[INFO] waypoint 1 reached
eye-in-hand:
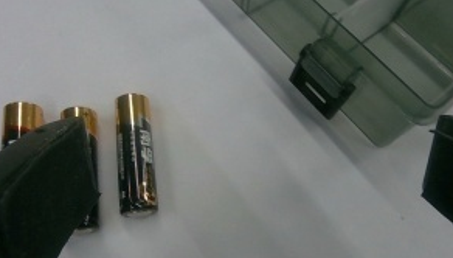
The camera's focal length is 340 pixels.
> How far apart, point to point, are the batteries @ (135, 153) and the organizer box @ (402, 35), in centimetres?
14.8 centimeters
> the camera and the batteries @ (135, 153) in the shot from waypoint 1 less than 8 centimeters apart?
No
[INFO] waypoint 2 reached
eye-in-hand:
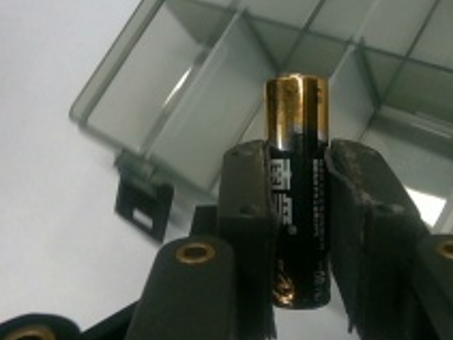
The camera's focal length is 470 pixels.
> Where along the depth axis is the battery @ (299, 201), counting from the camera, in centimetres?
9.2 centimeters
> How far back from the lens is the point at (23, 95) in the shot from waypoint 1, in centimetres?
15.1 centimeters
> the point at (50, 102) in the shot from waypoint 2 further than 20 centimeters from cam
Yes
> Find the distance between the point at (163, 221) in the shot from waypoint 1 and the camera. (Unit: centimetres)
13.1 centimeters
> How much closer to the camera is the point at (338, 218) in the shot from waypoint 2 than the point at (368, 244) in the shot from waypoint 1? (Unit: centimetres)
4.4 centimeters
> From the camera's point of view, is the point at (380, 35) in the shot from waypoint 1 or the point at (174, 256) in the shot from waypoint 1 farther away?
The point at (380, 35) in the shot from waypoint 1
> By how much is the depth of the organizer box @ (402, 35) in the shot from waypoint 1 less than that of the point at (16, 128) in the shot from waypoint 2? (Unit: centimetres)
9.9 centimeters
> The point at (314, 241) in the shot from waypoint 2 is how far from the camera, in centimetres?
9.2 centimeters
